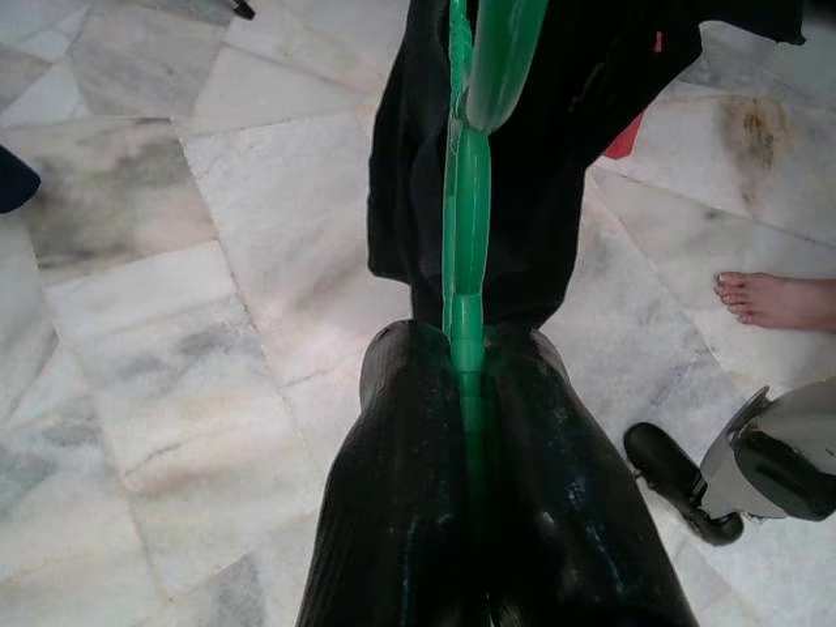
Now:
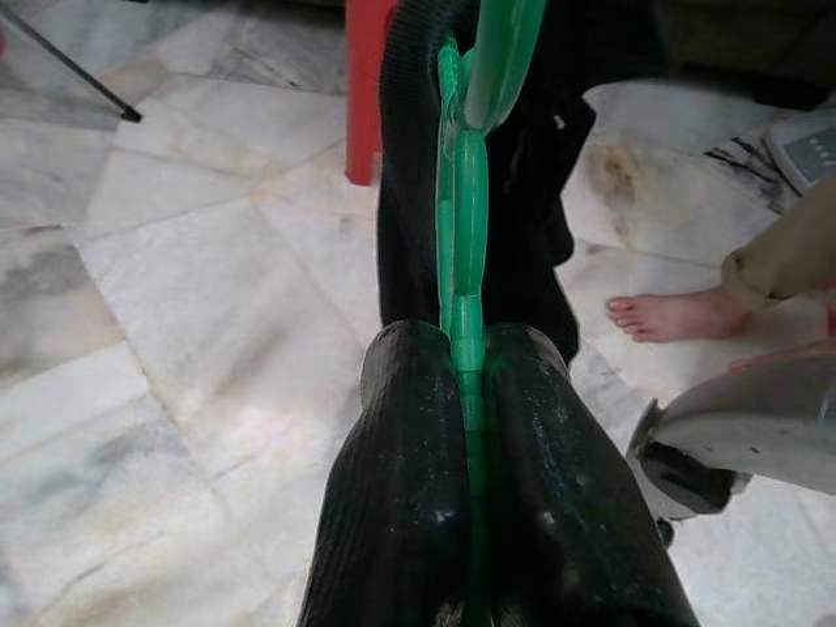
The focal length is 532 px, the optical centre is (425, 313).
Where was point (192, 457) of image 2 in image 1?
[268, 362]
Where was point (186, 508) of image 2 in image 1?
[257, 409]
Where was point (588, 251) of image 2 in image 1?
[706, 216]
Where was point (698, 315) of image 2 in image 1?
[821, 305]
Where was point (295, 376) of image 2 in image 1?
[375, 301]
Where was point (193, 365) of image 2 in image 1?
[278, 274]
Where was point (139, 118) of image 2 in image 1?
[252, 15]
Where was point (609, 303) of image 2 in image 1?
[718, 277]
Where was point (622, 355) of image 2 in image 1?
[721, 335]
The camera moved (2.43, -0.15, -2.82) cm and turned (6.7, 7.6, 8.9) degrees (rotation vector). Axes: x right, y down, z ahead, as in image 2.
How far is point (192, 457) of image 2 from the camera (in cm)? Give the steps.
In image 1: (268, 362)
Lens distortion: small
With the camera's turn undone = (268, 362) rotated by (-6.7, -7.6, -8.9) degrees = (199, 461)
Parallax in x = 199 − 192 = 7 px, too small to triangulate
Depth by eye ≈ 82.5 cm
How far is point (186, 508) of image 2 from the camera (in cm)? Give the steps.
In image 1: (257, 409)
Lens distortion: small
With the camera's turn undone = (257, 409) rotated by (-6.7, -7.6, -8.9) degrees = (193, 515)
Parallax in x = 193 − 186 = 7 px, too small to triangulate
Depth by eye ≈ 79.4 cm
